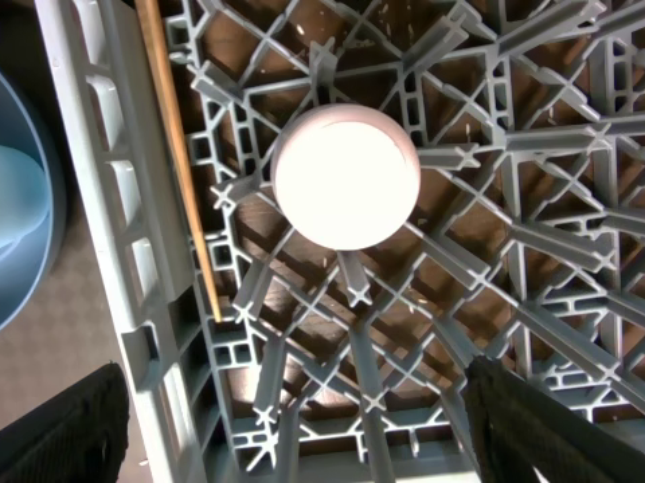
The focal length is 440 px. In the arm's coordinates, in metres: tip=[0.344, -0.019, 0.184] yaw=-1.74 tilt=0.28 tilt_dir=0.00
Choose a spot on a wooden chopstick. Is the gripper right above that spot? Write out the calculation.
Wooden chopstick: pixel (186, 176)
Spot straight below the gripper: (302, 248)
Error right in the picture ~ -0.068 m
Error up in the picture ~ 0.046 m
Picture right, in the arm's axes = (cos(yaw), sin(yaw)) = (cos(-1.74), sin(-1.74)) = (-0.168, -0.986)
Picture up, in the arm's axes = (-sin(yaw), cos(yaw)) = (0.986, -0.168)
Move = error right * picture right + error up * picture up = -0.068 * (-0.168, -0.986) + 0.046 * (0.986, -0.168) = (0.057, 0.059) m
Target = tip + move = (0.344, -0.019) + (0.057, 0.059) = (0.401, 0.040) m
Length of the move = sqrt(0.057**2 + 0.059**2) = 0.082 m
Lined up (within 0.02 m)? 0.082 >= 0.02, so no
